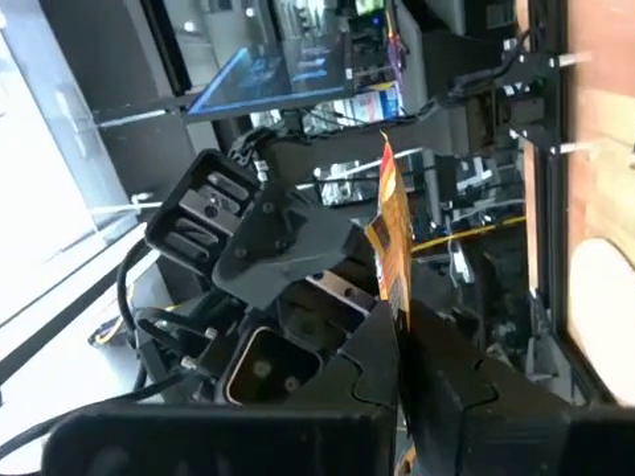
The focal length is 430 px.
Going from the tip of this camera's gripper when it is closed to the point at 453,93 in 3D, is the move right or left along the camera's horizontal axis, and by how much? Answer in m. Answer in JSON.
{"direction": "right", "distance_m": 0.150}

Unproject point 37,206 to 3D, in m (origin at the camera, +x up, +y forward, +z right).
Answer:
(0.236, 3.483, -2.119)

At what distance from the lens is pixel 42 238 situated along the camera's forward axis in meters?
3.50

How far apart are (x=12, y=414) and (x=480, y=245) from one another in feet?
9.61

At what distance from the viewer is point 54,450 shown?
37mm

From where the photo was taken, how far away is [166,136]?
12.304 ft

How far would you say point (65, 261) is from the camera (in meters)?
3.61

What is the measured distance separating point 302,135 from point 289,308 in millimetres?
382

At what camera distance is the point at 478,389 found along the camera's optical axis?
5.9 cm

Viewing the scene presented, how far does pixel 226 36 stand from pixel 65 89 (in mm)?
1344

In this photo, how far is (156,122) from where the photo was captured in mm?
3713

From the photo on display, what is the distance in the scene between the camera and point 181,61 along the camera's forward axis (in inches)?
140.66

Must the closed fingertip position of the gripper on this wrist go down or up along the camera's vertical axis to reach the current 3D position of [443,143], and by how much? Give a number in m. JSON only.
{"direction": "up", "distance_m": 0.143}

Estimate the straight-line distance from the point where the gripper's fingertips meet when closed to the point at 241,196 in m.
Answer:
0.14

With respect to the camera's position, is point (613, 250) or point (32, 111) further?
point (32, 111)

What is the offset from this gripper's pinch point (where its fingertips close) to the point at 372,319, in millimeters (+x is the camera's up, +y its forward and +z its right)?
(3, -20, -10)

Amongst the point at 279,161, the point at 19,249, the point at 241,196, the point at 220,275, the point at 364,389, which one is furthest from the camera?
the point at 19,249

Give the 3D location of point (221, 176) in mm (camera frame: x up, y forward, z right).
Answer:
(32, 232, -50)

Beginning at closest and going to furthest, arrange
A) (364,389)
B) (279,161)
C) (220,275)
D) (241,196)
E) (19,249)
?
(364,389), (220,275), (241,196), (279,161), (19,249)

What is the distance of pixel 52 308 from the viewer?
3.10 meters

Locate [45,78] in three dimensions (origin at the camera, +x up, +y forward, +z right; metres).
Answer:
(1.210, 3.468, -2.049)

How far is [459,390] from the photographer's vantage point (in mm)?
61

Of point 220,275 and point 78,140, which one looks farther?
point 78,140

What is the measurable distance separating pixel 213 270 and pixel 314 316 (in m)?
0.06

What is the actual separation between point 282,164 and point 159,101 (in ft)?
11.32

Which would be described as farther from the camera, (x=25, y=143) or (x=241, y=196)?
(x=25, y=143)

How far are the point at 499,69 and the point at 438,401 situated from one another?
575 millimetres
